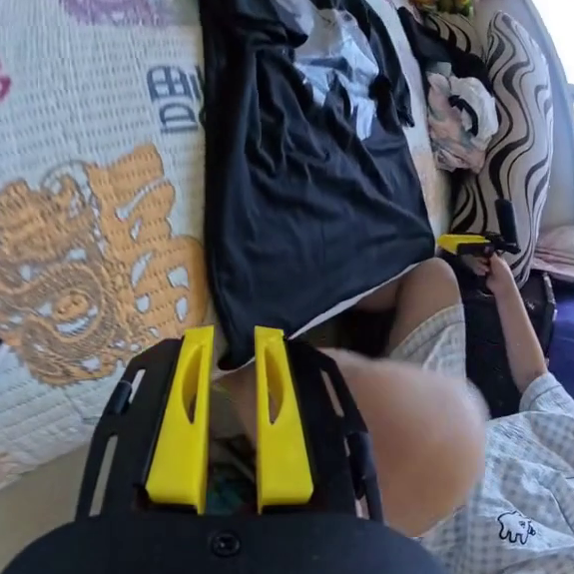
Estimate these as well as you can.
hey which is further back, the spot at pixel (273,521) or the spot at pixel (407,213)
Options: the spot at pixel (273,521) | the spot at pixel (407,213)
the spot at pixel (407,213)
Camera distance of the spot at pixel (374,111)?
Options: 23cm | 12cm | 89cm | 45cm
45cm
At what distance from the camera does the spot at pixel (356,229) appear?
Options: 91cm | 43cm
43cm
how far is it the spot at pixel (273,521) to the spot at pixel (374,111)
Options: 25cm | 38cm | 57cm
57cm
Tell me the distance from the viewpoint to the spot at pixel (118,534).
Options: 8cm | 12cm | 3cm | 5cm
3cm
